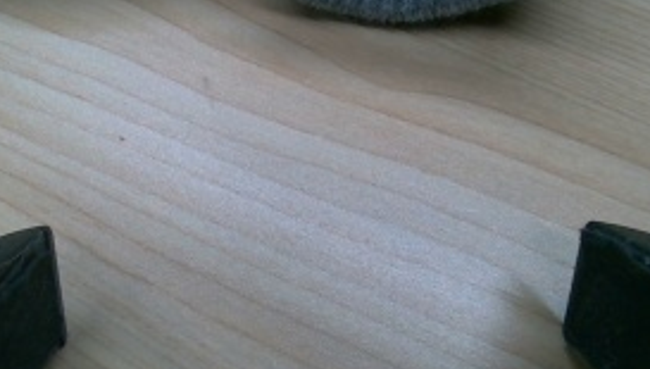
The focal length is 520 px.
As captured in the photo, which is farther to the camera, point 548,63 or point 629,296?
point 548,63

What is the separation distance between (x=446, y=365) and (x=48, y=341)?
70 millimetres

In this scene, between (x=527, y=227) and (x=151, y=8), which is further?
(x=151, y=8)

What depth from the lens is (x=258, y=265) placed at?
0.103m

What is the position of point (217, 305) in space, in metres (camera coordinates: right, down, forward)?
(-0.021, 0.024, 0.098)

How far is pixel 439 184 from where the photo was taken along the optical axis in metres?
0.116

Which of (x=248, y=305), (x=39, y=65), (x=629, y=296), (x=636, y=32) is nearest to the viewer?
(x=629, y=296)

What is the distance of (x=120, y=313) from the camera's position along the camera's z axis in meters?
0.095

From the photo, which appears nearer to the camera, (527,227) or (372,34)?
(527,227)

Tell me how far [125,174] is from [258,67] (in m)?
0.042

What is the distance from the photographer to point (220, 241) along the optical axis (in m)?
0.104

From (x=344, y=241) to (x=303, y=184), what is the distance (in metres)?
0.015

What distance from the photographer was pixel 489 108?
0.417ft

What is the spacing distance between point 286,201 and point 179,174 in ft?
0.079

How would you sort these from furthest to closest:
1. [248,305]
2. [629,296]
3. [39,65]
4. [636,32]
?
[636,32]
[39,65]
[248,305]
[629,296]

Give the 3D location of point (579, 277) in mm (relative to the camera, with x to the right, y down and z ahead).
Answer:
(39, 15, 84)

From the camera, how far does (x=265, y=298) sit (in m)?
0.099

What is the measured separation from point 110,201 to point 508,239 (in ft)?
0.274

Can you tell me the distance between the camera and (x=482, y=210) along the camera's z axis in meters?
0.114

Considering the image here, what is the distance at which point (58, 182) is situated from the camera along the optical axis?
10.7 centimetres

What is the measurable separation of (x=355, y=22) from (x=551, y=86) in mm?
50

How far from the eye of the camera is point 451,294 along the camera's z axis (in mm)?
104

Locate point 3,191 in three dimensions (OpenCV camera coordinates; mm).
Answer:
(-69, 1, 104)
